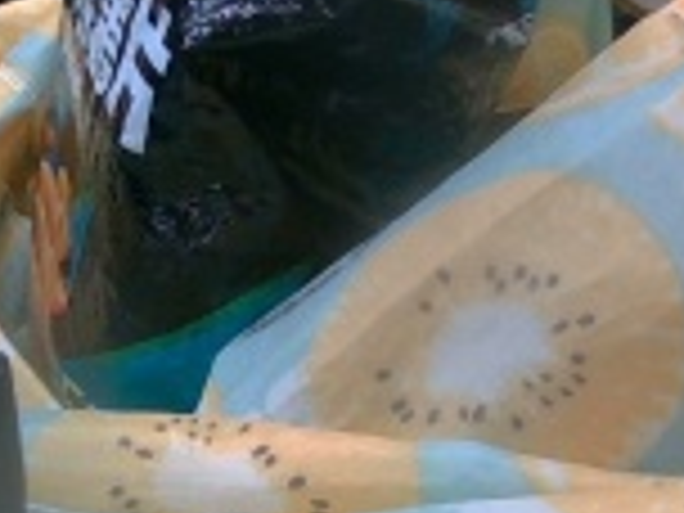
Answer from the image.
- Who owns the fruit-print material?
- Can't tell from the photo.
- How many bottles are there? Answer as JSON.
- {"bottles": 0}
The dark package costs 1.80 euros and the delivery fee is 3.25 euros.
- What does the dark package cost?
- 1.80 euros
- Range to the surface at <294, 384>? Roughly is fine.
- approx. 13 cm
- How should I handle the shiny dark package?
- Pinch it lightly by an edge and lift slowly so you don't crush or tear it.
